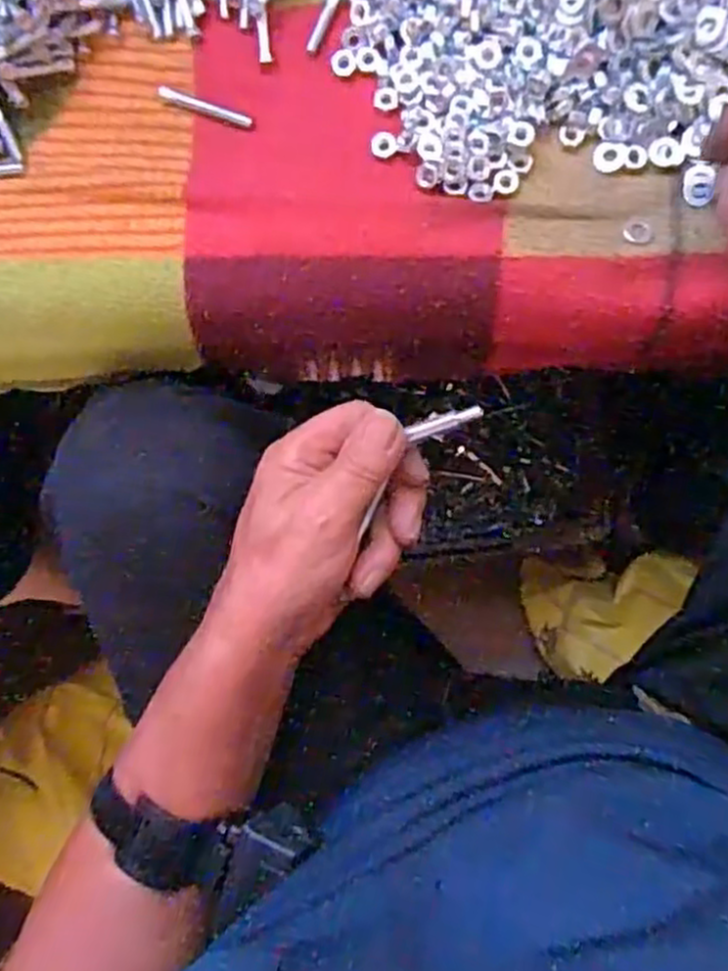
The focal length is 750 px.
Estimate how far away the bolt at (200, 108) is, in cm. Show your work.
Edge pixels: (157, 91), (254, 126)
Physical size ≈ 6.0 cm
Size in pixels = √((254 - 157)² + (126 - 91)²) = 103 px
Depth = focal length × physical size / size in pixels = 750 × 6.0 / 103 = 43.7 cm
